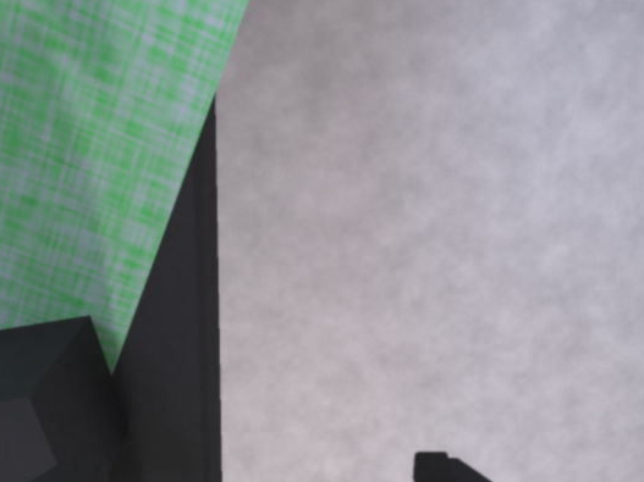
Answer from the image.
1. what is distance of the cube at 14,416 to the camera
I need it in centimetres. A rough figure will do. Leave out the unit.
12
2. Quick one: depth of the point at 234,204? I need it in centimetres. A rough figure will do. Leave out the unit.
100
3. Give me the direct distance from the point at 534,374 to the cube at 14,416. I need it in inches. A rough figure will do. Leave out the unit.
45
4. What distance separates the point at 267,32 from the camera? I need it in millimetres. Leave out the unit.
905
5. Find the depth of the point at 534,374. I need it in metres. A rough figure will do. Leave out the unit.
1.13
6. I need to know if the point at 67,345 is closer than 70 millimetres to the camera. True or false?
False
